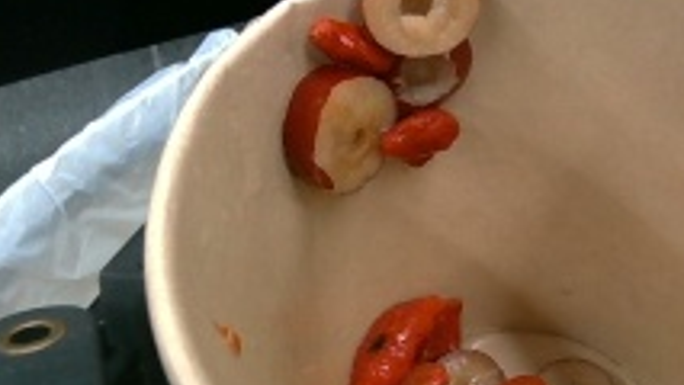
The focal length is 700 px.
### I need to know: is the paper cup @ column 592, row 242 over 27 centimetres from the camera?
no

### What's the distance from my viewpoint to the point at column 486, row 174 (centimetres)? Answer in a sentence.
In this image, the depth of the point at column 486, row 174 is roughly 13.6 centimetres.

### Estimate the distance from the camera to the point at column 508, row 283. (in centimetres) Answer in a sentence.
The distance between the lens and the point at column 508, row 283 is 15.8 centimetres.

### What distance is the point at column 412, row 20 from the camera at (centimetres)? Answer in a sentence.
Measured from the camera, the point at column 412, row 20 is 9.7 centimetres away.

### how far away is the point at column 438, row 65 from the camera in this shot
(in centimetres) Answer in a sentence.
The distance between the camera and the point at column 438, row 65 comes out to 10.8 centimetres.

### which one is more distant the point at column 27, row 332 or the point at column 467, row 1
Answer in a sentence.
Ranking the point at column 27, row 332 and the point at column 467, row 1 by depth, the farther comes out as the point at column 467, row 1.

